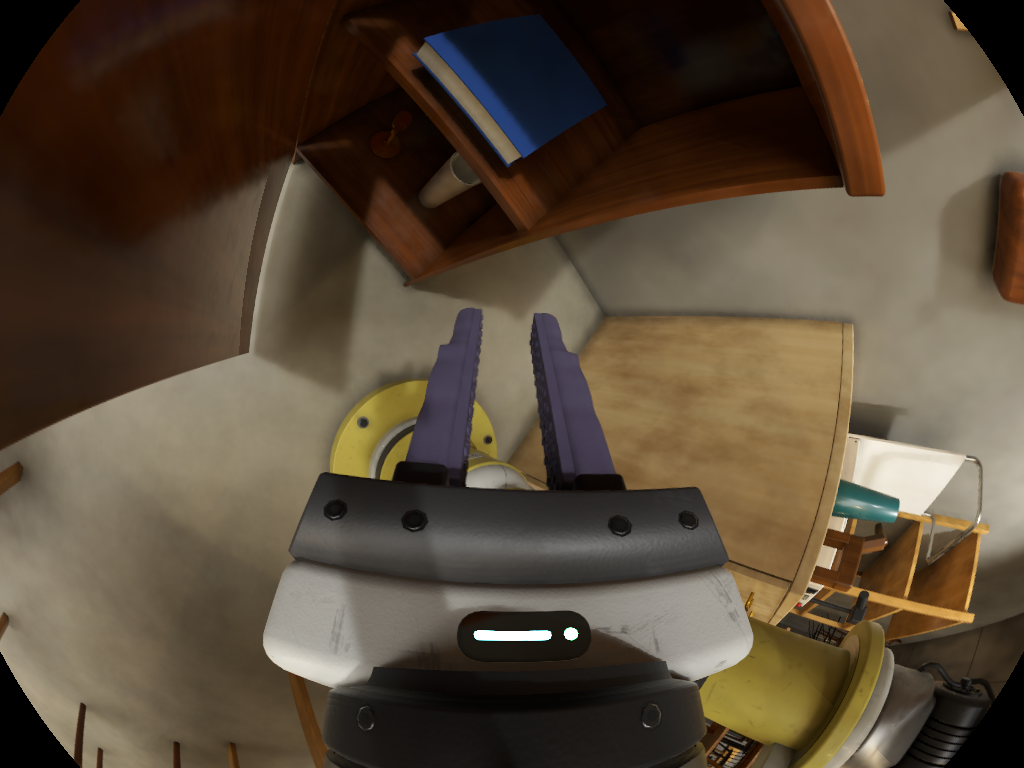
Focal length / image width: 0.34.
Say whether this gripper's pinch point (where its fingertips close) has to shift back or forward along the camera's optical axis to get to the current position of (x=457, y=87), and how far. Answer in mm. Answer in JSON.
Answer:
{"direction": "forward", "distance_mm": 105}

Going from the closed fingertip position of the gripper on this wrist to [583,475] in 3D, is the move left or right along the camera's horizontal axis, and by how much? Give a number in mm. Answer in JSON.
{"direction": "right", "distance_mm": 19}

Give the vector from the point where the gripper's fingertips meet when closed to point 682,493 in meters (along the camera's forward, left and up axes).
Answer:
(-0.101, -0.038, -0.051)

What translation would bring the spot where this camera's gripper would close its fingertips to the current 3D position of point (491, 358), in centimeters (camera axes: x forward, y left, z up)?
(73.6, 5.1, 3.8)

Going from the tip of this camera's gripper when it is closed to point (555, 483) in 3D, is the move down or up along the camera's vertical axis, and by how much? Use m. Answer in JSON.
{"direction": "down", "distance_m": 0.053}

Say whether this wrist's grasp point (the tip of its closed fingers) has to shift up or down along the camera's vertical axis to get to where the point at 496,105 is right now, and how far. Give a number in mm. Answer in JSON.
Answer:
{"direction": "up", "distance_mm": 266}

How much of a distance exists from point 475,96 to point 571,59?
0.716ft

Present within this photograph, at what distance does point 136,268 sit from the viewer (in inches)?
2.75

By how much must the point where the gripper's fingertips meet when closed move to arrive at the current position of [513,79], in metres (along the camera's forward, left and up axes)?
(0.125, -0.004, 0.321)

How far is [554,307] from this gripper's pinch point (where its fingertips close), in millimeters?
882

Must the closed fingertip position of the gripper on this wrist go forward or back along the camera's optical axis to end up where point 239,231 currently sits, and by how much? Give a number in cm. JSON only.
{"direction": "forward", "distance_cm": 7.7}

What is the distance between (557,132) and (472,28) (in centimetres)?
17.2

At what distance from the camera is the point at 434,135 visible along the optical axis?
0.637m

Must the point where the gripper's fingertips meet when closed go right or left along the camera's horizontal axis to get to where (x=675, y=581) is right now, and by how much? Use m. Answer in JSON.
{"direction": "right", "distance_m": 0.030}

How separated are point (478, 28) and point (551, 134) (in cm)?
16.9

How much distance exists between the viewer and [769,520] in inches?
17.87

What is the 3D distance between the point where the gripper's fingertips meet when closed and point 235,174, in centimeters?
24.2

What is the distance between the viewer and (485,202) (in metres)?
0.743

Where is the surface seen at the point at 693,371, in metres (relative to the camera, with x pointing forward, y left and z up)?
(0.776, -0.446, 0.031)

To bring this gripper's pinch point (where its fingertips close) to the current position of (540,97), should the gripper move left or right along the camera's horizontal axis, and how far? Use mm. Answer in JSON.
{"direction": "right", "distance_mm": 37}
